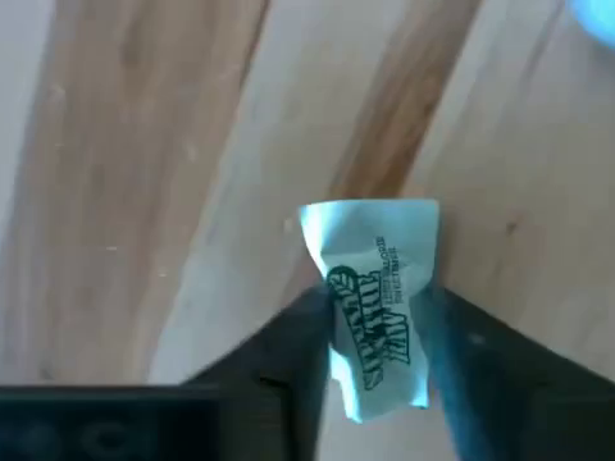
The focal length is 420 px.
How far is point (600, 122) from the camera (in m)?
0.090
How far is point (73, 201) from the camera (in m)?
0.088
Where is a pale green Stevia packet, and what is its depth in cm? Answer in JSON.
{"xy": [369, 236], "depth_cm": 8.6}
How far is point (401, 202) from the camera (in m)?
0.090
